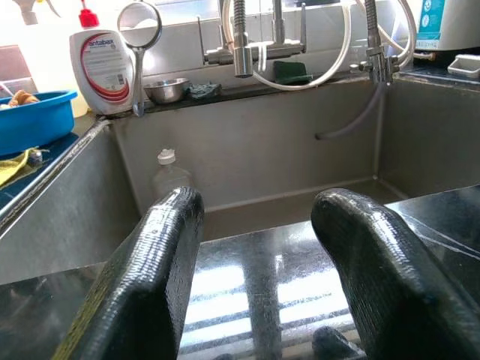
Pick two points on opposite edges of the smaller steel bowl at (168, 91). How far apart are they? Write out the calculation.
Physical size ≈ 7.4 cm
Endpoints: (147, 95), (188, 88)
Size in the image = √((188 - 147)² + (95 - 88)²) = 42 px
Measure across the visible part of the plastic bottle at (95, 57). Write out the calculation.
Physical size ≈ 8.8 cm
Endpoints: (72, 63), (127, 49)
Size in the image = √((127 - 72)² + (63 - 49)²) = 57 px
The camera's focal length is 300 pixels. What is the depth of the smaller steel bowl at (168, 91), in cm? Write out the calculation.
Distance = focal length × physical size / size in the image = 300 × 7.4 / 42 = 52.9 cm
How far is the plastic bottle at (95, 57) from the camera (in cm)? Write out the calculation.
Distance = focal length × physical size / size in the image = 300 × 8.8 / 57 = 46.3 cm
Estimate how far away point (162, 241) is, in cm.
6.4
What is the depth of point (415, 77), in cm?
50.8
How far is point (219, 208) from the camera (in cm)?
63.5
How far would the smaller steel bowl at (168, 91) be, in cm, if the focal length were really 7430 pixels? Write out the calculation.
Distance = focal length × physical size / size in the image = 7430 × 7.4 / 42 = 1309.1 cm
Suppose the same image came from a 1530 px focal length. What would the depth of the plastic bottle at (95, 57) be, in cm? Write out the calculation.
Distance = focal length × physical size / size in the image = 1530 × 8.8 / 57 = 236.2 cm
